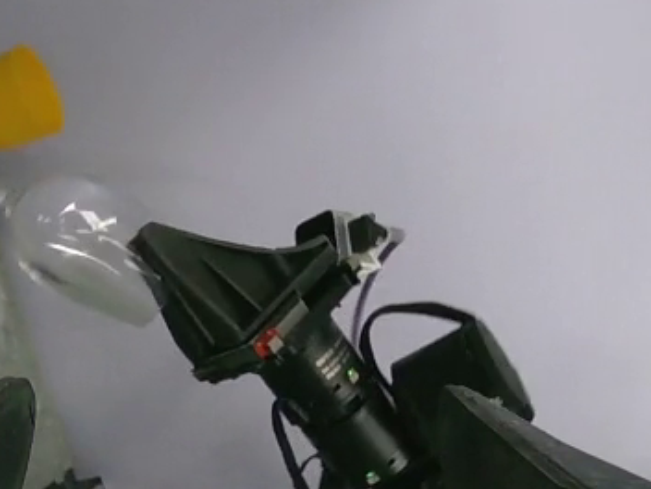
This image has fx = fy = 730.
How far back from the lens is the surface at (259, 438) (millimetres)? In camera coordinates, the surface at (259, 438) has a depth of 836 mm.
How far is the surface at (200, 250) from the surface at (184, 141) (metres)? The vector from the surface at (200, 250) to the surface at (184, 141) has a length of 0.462 m.
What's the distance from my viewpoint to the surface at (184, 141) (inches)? In camera coordinates, the surface at (184, 141) has a depth of 32.9 in.
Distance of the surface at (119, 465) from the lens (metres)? In camera coordinates, the surface at (119, 465) has a depth of 0.847 m.
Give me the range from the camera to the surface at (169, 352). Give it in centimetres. Measured from the camera, the surface at (169, 352) is 83.5 cm away.
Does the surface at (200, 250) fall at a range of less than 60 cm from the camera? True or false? True
